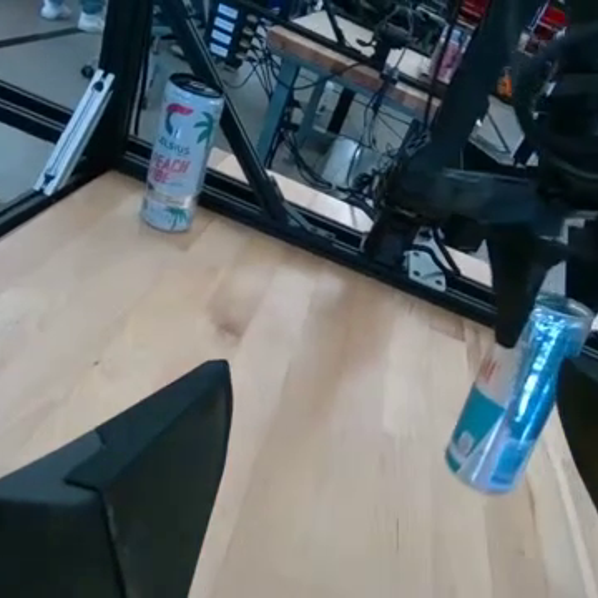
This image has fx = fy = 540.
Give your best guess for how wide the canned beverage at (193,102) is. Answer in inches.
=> about 2.1 in
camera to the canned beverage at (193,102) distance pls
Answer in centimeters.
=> about 50.5 cm
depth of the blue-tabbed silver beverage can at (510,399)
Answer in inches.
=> about 13.5 in
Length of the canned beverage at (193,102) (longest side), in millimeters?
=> about 155 mm
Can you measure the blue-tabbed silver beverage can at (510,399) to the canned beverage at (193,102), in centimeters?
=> about 38.3 cm
